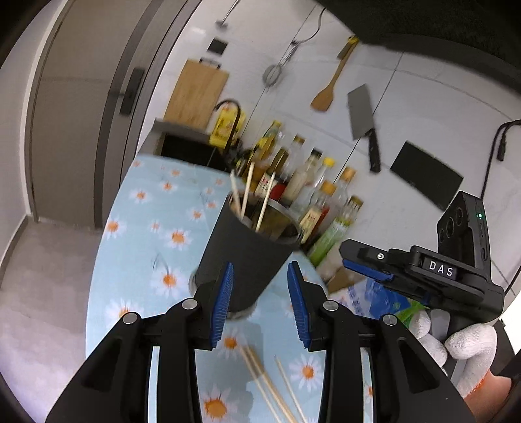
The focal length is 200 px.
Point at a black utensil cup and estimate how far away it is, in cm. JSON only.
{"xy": [247, 256], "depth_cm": 22.2}
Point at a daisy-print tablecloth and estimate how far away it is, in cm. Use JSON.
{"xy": [143, 234], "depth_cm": 33.2}
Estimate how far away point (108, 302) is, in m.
0.197
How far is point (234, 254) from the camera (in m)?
0.225
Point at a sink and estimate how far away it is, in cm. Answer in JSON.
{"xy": [189, 150], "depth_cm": 101.6}
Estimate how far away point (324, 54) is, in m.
0.630
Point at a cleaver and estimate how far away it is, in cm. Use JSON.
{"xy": [364, 123], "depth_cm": 46.4}
